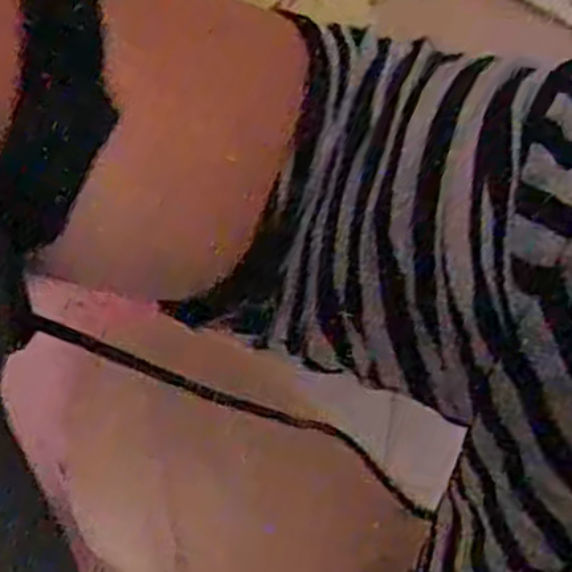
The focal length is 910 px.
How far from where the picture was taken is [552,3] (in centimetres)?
96.8

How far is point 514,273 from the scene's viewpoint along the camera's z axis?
230mm

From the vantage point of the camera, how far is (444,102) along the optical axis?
26.0cm

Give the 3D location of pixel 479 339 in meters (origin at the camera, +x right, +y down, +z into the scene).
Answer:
(0.050, 0.014, 0.245)

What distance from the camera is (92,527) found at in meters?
0.59

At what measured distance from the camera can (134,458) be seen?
0.59 metres

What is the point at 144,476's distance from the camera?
1.943 feet

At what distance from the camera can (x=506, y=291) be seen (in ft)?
0.76

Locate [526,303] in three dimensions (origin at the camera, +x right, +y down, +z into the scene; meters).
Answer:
(0.058, 0.005, 0.230)

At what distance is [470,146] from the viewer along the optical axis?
0.827ft

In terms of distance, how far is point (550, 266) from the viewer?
8.82 inches
